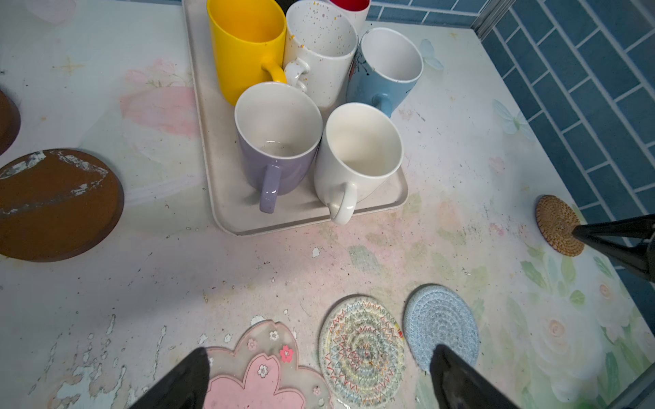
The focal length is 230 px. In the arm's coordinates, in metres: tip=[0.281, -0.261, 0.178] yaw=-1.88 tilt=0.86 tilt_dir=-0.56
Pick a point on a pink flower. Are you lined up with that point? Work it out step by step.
Pink flower: at (285, 352)
Spot straight below the gripper: (272, 330)
Error right in the picture ≈ 0.014 m
Error up in the picture ≈ -0.020 m
Picture right, in the arm's axes = (cos(yaw), sin(yaw)) = (cos(-1.88), sin(-1.88)) = (-0.304, -0.953)
Picture up, in the arm's axes = (-sin(yaw), cos(yaw)) = (0.953, -0.304)
Move = error right × picture right + error up × picture up = 0.014 × (-0.304, -0.953) + (-0.020) × (0.953, -0.304) = (-0.023, -0.007) m
Goal = tip + move = (0.281, -0.261) + (-0.023, -0.007) = (0.258, -0.268) m
Length of the move = √((-0.023)² + (-0.007)²) = 0.024 m
Lined up (within 0.02 m)? 0.024 ≥ 0.02, so no
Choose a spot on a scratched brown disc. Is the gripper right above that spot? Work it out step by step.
Scratched brown disc: at (60, 189)
Spot straight below the gripper: (272, 330)
Error right in the picture ≈ -0.218 m
Error up in the picture ≈ 0.127 m
Picture right, in the arm's axes = (cos(yaw), sin(yaw)) = (cos(-1.88), sin(-1.88)) = (-0.304, -0.953)
Picture up, in the arm's axes = (-sin(yaw), cos(yaw)) = (0.953, -0.304)
Move = error right × picture right + error up × picture up = -0.218 × (-0.304, -0.953) + 0.127 × (0.953, -0.304) = (0.187, 0.169) m
Goal = tip + move = (0.281, -0.261) + (0.187, 0.169) = (0.468, -0.092) m
Length of the move = √(0.187² + 0.169²) = 0.252 m
Lined up (within 0.02 m)? 0.252 ≥ 0.02, so no
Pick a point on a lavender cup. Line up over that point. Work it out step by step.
Lavender cup: at (278, 120)
Spot straight below the gripper: (272, 330)
Error right in the picture ≈ -0.013 m (measured parallel to the ground, though from here the point appears right of the landing spot)
Error up in the picture ≈ 0.215 m
Picture right, in the arm's axes = (cos(yaw), sin(yaw)) = (cos(-1.88), sin(-1.88)) = (-0.304, -0.953)
Picture up, in the arm's axes = (-sin(yaw), cos(yaw)) = (0.953, -0.304)
Move = error right × picture right + error up × picture up = -0.013 × (-0.304, -0.953) + 0.215 × (0.953, -0.304) = (0.209, -0.053) m
Goal = tip + move = (0.281, -0.261) + (0.209, -0.053) = (0.490, -0.314) m
Length of the move = √(0.209² + (-0.053)²) = 0.216 m
Lined up to begin with (within 0.02 m)? 0.216 ≥ 0.02, so no
